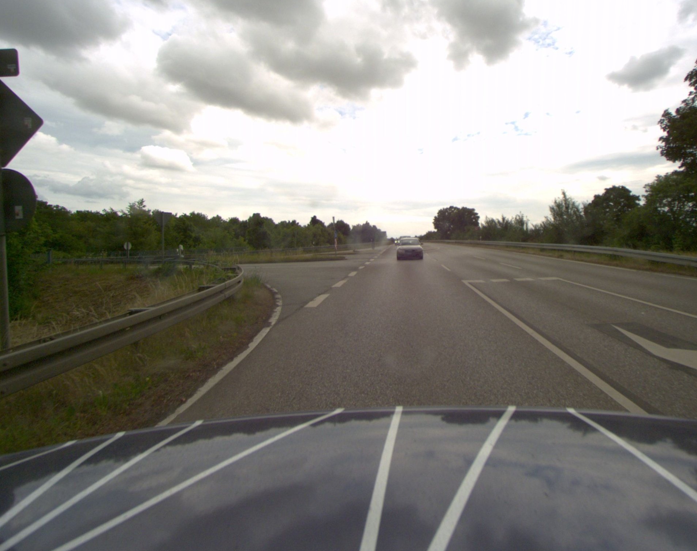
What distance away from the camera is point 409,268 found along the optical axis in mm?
16456

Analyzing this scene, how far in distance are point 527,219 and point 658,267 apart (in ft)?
69.5

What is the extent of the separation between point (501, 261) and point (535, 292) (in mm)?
9829

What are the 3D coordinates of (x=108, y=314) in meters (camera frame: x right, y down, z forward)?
(-7.55, 1.16, 12.36)

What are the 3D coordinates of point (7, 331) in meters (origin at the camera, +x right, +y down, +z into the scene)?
(-10.53, 1.66, 12.64)

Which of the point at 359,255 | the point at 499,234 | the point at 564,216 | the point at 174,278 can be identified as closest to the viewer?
the point at 174,278

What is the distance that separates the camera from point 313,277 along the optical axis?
14.5 metres

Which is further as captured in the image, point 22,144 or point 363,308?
point 363,308

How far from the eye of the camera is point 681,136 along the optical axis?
933 centimetres

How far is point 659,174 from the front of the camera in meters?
34.7

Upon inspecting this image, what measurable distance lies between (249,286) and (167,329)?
5939 millimetres

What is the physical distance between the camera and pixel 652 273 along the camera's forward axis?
33.8 feet

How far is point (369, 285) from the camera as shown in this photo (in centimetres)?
1137

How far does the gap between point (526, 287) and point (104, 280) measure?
16734mm

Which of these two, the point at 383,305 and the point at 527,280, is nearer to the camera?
the point at 383,305

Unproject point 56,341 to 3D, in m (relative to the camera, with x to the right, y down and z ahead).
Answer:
(-8.12, 1.78, 11.21)

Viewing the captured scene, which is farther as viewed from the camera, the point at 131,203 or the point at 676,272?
the point at 131,203

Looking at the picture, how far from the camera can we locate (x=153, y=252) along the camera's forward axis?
42.2 meters

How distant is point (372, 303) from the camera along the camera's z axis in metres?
8.51

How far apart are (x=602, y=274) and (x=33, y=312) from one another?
20.2 m

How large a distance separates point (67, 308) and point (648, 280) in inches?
789

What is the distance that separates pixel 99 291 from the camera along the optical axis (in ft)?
49.5

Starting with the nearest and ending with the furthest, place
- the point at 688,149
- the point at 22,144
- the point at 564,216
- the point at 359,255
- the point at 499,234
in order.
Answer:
the point at 22,144
the point at 688,149
the point at 564,216
the point at 359,255
the point at 499,234
